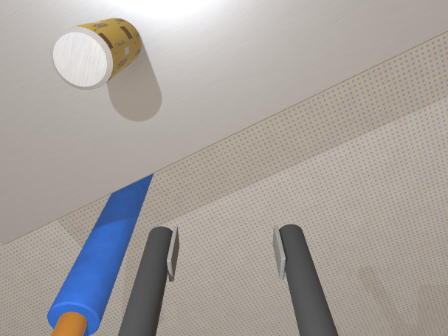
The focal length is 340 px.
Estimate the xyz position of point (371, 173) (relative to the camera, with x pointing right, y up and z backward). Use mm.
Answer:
(568, -23, -1323)

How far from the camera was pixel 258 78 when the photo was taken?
1.441 ft

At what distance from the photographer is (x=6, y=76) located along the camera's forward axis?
1.419 ft

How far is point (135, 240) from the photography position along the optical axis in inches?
56.81

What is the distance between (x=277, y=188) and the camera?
1.34m

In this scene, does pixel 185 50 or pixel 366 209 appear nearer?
pixel 185 50

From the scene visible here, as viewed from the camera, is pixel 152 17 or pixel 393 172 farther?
pixel 393 172

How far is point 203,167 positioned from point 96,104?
33.67 inches

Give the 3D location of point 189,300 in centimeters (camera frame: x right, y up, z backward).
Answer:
(-16.2, -62.0, -160.5)

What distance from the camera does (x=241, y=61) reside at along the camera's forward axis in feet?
1.41

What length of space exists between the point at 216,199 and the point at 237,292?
0.51 metres

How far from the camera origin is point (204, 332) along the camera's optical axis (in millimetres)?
1704

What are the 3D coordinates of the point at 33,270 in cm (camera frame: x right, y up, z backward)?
(-83.1, -44.7, -150.6)

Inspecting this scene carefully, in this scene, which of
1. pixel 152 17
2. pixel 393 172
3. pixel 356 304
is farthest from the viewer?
pixel 356 304

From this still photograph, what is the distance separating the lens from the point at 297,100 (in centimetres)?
45.3

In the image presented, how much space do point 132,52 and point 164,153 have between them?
0.500 ft

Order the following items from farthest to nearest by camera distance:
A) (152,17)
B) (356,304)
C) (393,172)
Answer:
(356,304)
(393,172)
(152,17)

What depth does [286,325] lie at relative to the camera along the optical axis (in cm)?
169.4

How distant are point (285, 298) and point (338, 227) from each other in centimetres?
44.7

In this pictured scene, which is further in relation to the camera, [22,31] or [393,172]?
[393,172]

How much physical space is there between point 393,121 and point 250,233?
2.264ft

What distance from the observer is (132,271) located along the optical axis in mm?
1520

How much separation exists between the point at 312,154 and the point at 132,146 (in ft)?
3.04
